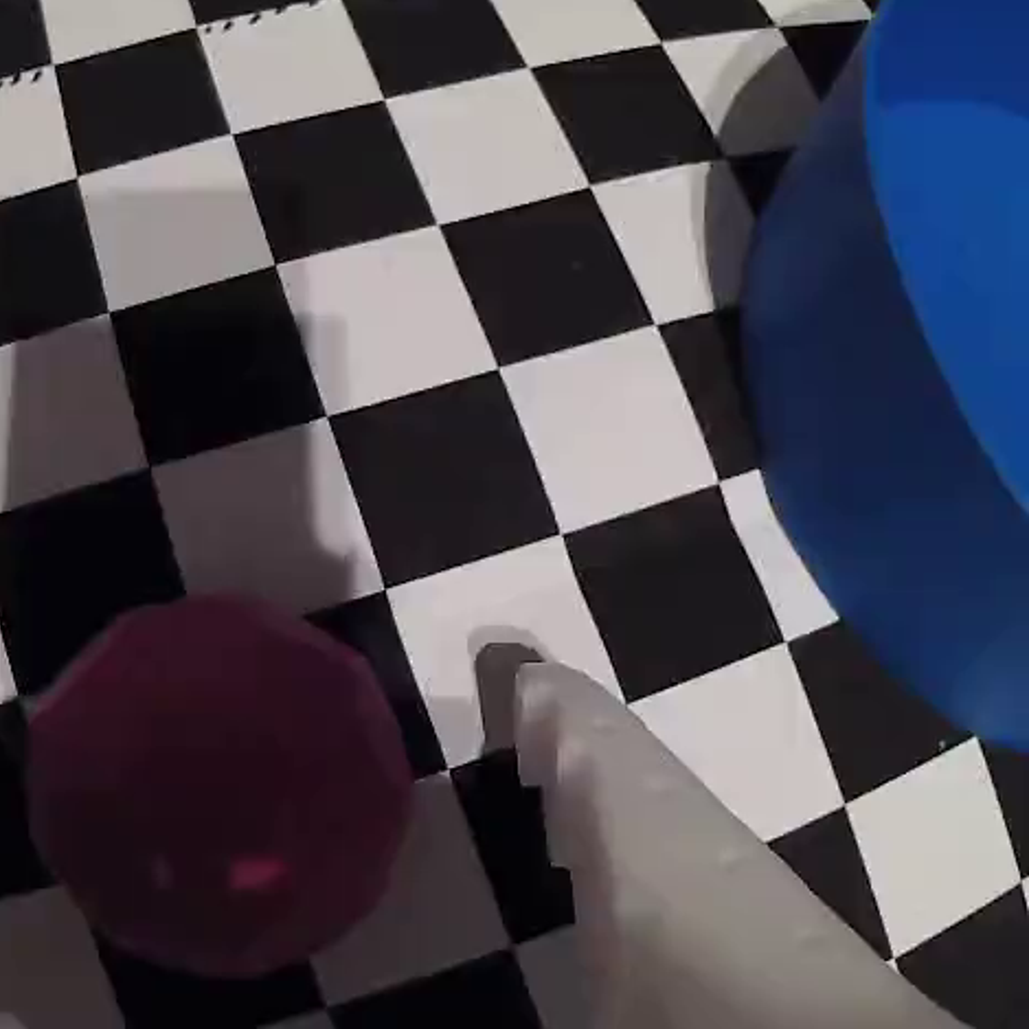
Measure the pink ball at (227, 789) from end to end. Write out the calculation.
Physical span ≈ 3.2 cm
Endpoints: (101, 637), (344, 929)
Span in pixels = √((344 − 101)² + (929 − 637)²) = 380 px
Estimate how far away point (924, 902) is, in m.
0.120
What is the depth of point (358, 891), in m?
0.095
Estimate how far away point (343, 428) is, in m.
0.132
